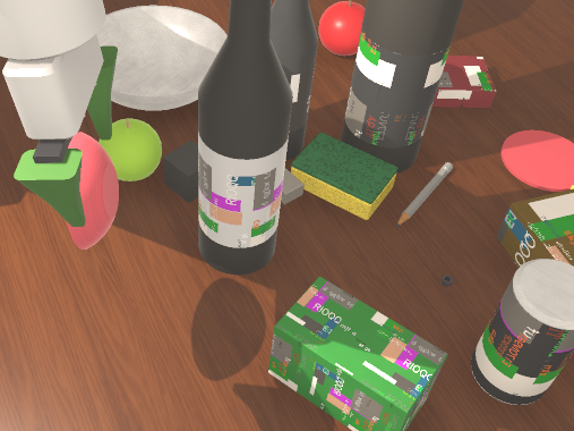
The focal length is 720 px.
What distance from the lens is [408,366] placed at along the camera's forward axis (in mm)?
550

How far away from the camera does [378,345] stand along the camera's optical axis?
561 millimetres

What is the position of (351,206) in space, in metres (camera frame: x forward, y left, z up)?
(0.747, -0.066, 0.009)

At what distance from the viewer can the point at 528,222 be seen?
696 mm

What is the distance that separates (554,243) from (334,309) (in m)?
0.237

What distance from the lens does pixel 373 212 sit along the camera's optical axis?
29.67 inches

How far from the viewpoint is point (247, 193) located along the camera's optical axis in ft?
1.986

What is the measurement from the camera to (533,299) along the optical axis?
1.777ft

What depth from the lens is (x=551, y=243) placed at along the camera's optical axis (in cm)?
68.1

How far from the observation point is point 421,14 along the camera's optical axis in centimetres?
65.3

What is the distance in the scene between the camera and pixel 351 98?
30.07 inches

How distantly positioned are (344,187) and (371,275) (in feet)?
0.314

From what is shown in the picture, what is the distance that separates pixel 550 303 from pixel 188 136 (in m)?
0.438

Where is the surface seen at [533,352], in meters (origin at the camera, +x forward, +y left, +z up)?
(0.558, -0.188, -0.104)

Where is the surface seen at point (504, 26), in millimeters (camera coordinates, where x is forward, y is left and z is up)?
(1023, -300, 261)
